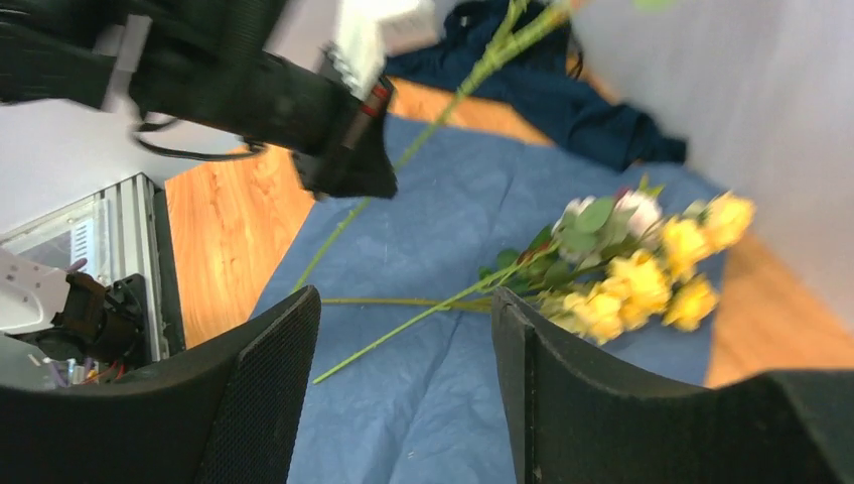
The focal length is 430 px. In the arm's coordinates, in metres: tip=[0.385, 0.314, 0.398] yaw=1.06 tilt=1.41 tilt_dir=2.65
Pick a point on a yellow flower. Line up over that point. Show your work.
Yellow flower: pixel (692, 305)
Spot straight below the gripper: (464, 432)
Gap right in the picture: about 0.243 m
Gap up in the picture: about 0.111 m
Picture right, in the arm's axes = (cos(yaw), sin(yaw)) = (cos(1.06), sin(1.06)) = (0.489, 0.872)
Picture up, in the arm's axes = (-sin(yaw), cos(yaw)) = (-0.872, 0.489)
Move = gap right * picture right + gap up * picture up = 0.243 * (0.489, 0.872) + 0.111 * (-0.872, 0.489) = (0.022, 0.266) m
Goal = tip + move = (0.385, 0.314) + (0.022, 0.266) = (0.407, 0.580) m
Distance to move = sqrt(0.022^2 + 0.266^2) = 0.267 m
Lined up before moving (within 0.02 m)? 0.267 >= 0.02, so no
